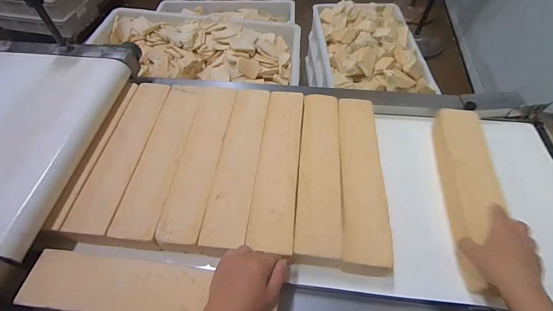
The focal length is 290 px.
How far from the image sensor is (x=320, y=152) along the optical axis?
560 mm

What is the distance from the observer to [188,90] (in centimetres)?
65.6

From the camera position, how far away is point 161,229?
462 mm

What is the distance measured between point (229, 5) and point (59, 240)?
1316mm

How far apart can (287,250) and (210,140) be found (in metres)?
0.255

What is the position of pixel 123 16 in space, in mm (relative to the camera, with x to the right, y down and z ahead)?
(-519, -469, 984)

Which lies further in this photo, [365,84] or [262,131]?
[365,84]

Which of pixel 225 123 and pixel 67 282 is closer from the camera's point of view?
pixel 67 282

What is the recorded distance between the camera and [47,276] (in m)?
0.397

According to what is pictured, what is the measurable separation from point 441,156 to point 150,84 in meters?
0.639

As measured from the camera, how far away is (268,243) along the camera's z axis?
17.68 inches

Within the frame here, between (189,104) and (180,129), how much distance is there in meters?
0.072

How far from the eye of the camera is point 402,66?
1109 millimetres

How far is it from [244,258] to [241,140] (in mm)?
251

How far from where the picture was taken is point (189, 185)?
0.508 meters

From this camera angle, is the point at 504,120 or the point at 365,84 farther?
the point at 365,84

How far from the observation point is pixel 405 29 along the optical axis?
1.244m

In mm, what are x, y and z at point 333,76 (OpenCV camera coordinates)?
(223, -312, 1161)

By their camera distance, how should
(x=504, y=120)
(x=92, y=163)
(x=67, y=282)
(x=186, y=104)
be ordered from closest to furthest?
(x=67, y=282)
(x=92, y=163)
(x=186, y=104)
(x=504, y=120)

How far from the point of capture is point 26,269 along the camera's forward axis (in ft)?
1.371

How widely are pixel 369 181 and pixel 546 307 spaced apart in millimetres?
268

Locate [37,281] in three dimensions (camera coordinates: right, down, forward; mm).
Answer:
(-329, 173, 397)

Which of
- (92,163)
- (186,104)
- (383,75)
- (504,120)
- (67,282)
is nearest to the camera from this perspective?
(67,282)
